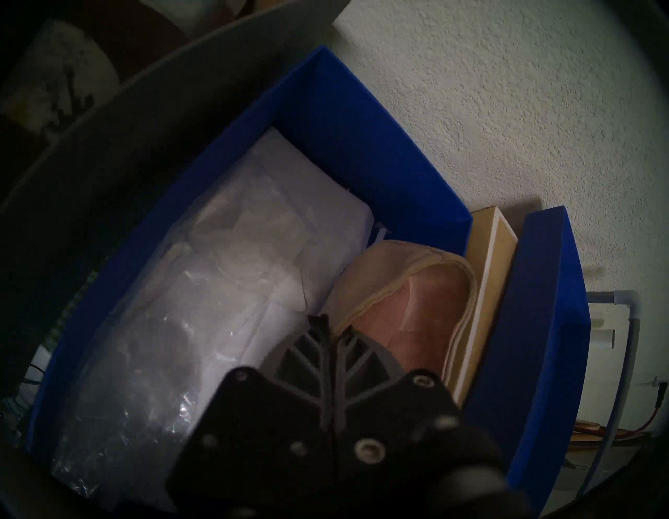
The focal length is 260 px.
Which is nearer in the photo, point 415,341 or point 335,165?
point 415,341

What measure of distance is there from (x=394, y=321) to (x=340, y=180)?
0.145 meters

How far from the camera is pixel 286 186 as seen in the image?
21.0 cm

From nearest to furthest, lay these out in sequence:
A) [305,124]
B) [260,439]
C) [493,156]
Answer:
[260,439], [305,124], [493,156]

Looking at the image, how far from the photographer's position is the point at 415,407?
0.066 meters

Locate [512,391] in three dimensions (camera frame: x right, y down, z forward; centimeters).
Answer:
(9.8, 7.2, 12.2)

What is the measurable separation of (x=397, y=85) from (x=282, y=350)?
0.236 metres

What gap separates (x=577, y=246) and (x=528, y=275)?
0.147 m

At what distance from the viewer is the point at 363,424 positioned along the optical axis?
2.41 inches

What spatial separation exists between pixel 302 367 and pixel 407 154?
0.162 m

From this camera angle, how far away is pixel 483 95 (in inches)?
7.10

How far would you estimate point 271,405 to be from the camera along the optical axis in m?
0.067

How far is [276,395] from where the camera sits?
0.071 m

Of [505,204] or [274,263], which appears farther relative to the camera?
[505,204]

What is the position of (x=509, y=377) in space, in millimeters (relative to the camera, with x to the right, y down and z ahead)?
(100, 68, 129)

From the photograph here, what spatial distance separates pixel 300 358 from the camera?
92 millimetres

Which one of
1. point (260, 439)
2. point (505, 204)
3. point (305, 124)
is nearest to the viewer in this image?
point (260, 439)

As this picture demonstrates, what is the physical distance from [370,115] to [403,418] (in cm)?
17.6

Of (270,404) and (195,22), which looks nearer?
(270,404)

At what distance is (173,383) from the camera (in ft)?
0.482

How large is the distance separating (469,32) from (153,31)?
196 millimetres

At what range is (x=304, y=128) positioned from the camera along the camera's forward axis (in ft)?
0.668

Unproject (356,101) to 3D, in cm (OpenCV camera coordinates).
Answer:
(1.6, -10.6, 16.4)
